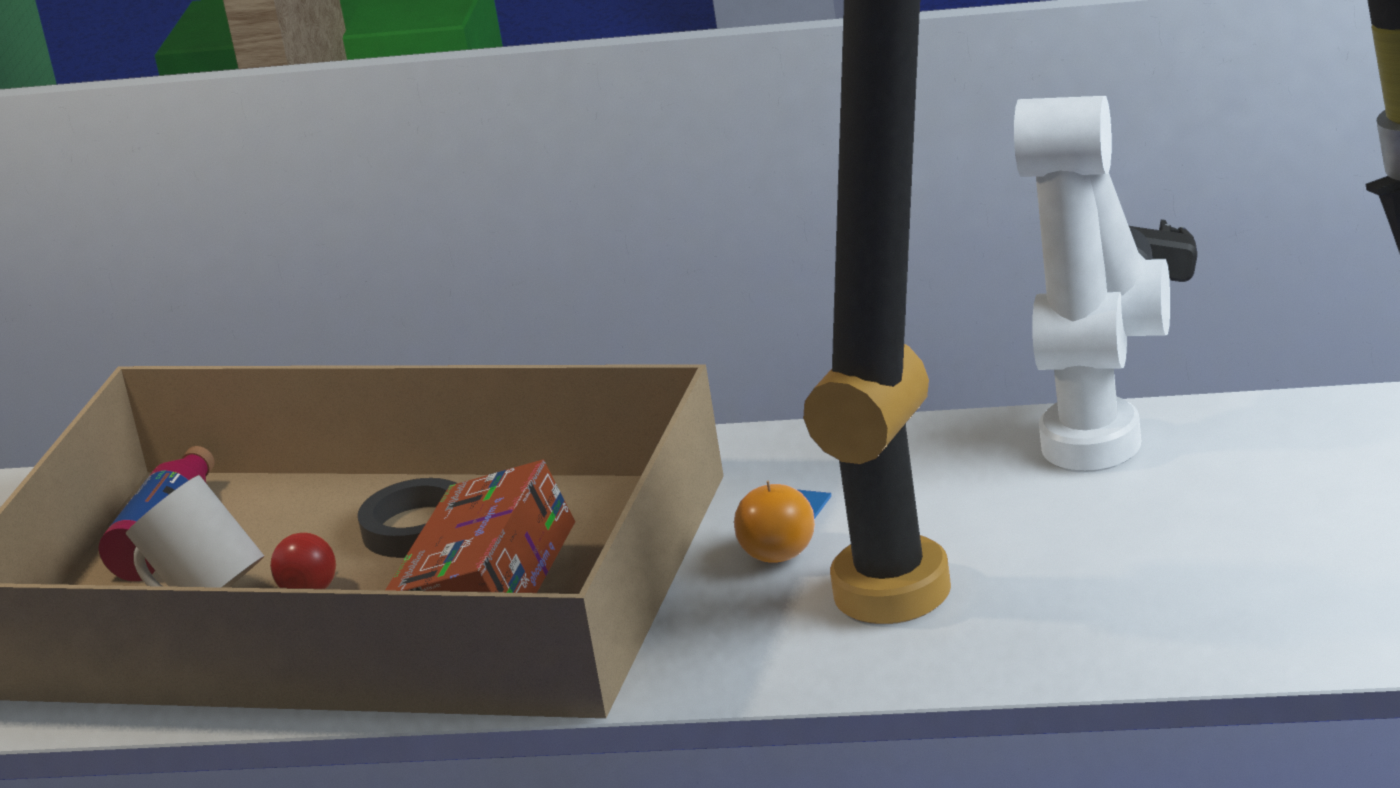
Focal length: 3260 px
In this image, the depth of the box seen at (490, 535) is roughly 9.3 feet.
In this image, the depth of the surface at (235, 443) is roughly 10.5 feet.
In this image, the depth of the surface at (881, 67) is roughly 8.4 feet.
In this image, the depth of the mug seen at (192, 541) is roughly 9.6 feet.
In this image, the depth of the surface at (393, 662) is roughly 9.1 feet.
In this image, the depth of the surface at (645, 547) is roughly 9.3 feet.
